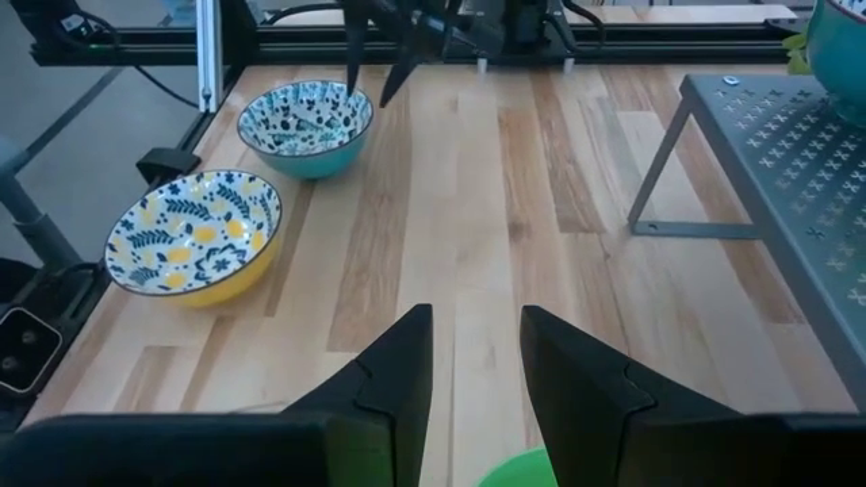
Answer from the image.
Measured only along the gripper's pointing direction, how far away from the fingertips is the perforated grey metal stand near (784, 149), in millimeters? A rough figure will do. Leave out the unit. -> 132
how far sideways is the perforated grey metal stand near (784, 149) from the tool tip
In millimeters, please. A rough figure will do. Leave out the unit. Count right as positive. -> 170
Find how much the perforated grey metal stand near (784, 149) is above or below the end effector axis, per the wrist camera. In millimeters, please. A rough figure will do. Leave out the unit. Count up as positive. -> 26
